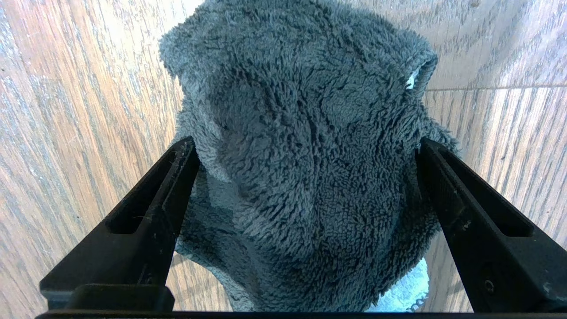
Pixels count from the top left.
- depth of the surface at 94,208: 5.8 in.
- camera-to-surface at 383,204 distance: 3.5 in.
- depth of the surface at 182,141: 3.7 in.
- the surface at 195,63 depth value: 3.3 in.
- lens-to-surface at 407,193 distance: 3.6 in.
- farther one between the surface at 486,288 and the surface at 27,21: The surface at 27,21.
